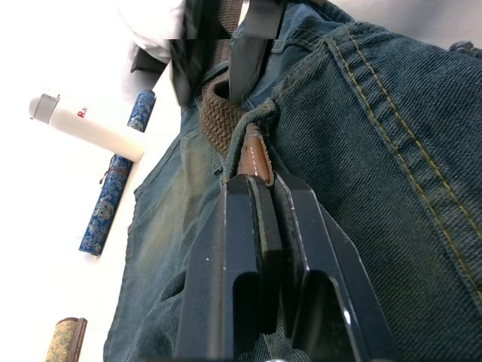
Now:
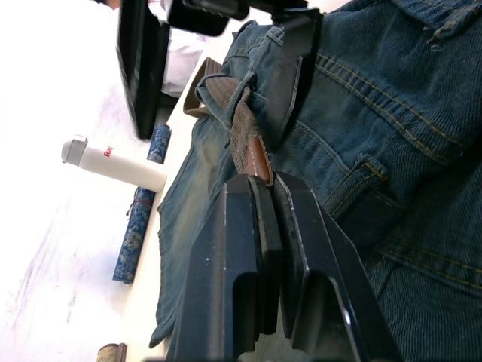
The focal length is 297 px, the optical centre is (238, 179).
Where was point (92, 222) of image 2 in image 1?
[61, 187]
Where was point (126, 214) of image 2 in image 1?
[100, 182]
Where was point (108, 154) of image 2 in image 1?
[82, 114]
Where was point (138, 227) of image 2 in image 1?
[111, 197]
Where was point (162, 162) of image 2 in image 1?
[143, 130]
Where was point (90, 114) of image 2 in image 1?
[69, 70]
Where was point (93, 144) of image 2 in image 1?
[67, 102]
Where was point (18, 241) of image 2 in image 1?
out of view
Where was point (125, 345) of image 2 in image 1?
[85, 320]
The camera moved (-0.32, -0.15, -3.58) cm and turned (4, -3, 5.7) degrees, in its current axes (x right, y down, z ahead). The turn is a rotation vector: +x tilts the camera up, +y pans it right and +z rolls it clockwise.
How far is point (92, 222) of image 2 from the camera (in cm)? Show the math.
In image 1: (61, 187)
Lens distortion: small
Without the rotation = (61, 187) rotated by (-4, 3, -5.7) degrees = (83, 224)
Shift in x = 83 - 92 = -9 px, too small to triangulate
Estimated depth ≈ 71.3 cm
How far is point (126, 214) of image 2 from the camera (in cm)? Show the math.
In image 1: (100, 182)
Lens distortion: small
Without the rotation = (100, 182) rotated by (-4, 3, -5.7) degrees = (120, 215)
Shift in x = 120 - 126 = -6 px, too small to triangulate
Estimated depth ≈ 76.7 cm
